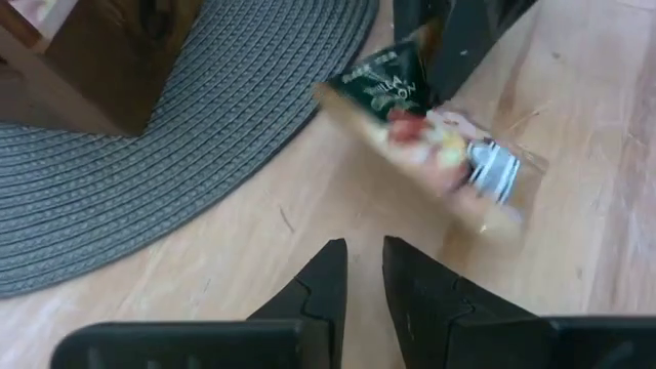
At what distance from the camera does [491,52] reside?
5.87 inches

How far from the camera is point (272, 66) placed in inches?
6.13

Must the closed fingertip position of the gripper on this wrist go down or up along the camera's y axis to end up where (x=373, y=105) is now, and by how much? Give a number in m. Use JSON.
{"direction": "up", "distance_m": 0.045}

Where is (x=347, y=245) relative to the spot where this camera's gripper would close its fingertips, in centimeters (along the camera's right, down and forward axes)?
(-0.4, 0.2, 1.0)

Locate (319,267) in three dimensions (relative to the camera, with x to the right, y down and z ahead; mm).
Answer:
(-3, 19, 81)

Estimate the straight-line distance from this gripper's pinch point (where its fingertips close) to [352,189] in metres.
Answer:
0.027

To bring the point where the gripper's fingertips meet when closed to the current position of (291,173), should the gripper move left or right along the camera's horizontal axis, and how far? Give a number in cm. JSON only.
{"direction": "left", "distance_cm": 2.6}

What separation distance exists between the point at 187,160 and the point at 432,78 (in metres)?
0.102

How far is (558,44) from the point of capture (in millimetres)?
148

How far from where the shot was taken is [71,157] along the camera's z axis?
0.145m

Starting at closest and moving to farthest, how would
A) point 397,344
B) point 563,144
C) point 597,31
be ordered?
point 397,344, point 563,144, point 597,31

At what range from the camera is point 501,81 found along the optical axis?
14.3 centimetres

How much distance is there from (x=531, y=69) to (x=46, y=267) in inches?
8.40

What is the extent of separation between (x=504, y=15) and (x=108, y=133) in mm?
165

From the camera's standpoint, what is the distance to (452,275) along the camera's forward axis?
0.075m

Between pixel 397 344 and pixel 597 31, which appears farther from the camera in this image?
pixel 597 31

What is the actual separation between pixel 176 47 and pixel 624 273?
8.05 inches

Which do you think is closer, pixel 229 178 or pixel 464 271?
pixel 464 271

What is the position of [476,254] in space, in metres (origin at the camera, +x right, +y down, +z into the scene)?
(0.050, 0.023, 0.115)

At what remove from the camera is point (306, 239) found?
0.122 metres

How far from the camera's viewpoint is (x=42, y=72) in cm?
11.3

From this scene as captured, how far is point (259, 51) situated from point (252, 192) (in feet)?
0.242

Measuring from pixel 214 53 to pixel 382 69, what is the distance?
0.309 feet

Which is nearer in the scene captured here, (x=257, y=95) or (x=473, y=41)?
(x=473, y=41)

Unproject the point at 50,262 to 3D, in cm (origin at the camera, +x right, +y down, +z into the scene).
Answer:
(-10.8, 2.9, 12.6)

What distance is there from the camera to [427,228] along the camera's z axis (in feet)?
0.394

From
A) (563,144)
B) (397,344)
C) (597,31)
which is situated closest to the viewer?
(397,344)
